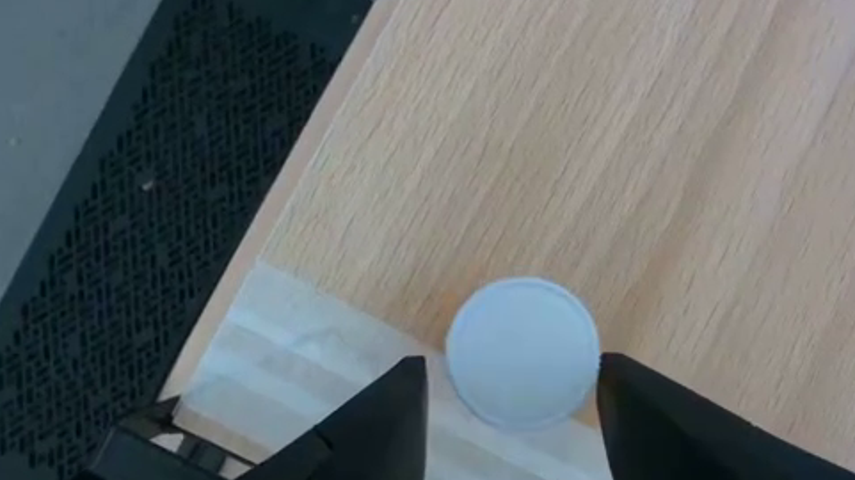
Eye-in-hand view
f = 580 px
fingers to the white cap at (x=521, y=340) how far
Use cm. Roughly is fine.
2
